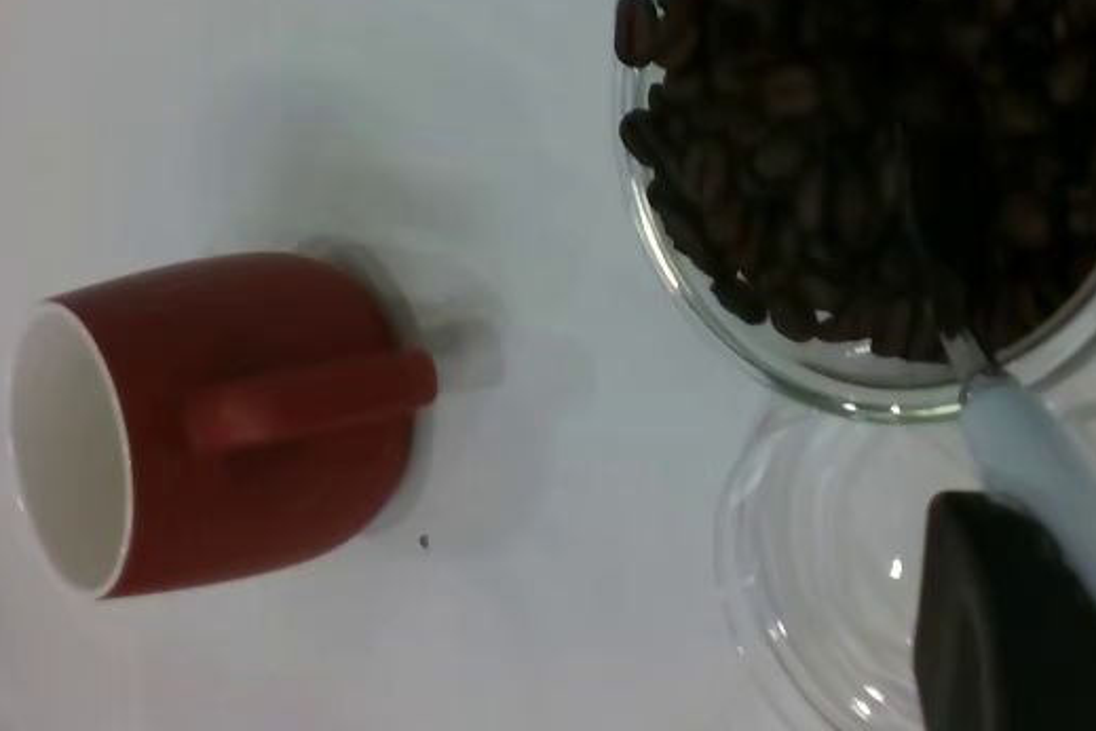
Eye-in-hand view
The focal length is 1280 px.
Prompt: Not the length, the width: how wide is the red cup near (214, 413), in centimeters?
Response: 8.8 centimeters.

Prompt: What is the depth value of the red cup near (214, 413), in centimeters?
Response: 31.9 centimeters.

